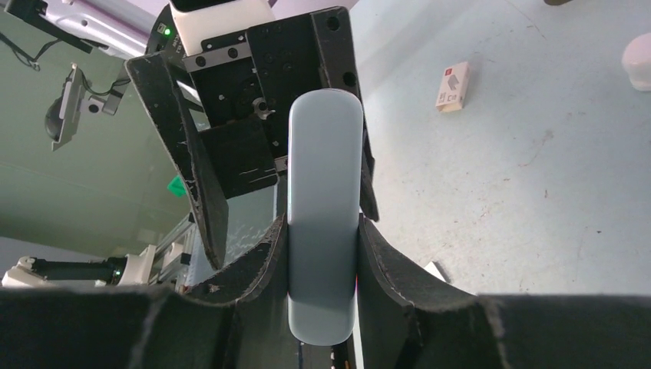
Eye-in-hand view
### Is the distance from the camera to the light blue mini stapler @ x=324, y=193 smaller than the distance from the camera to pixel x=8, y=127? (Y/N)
Y

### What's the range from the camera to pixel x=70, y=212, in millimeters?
1789 mm

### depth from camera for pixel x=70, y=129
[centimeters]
84 cm

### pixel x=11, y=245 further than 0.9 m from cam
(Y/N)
Y

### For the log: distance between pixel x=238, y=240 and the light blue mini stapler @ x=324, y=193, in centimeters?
60 cm

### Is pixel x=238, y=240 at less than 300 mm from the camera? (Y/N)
N

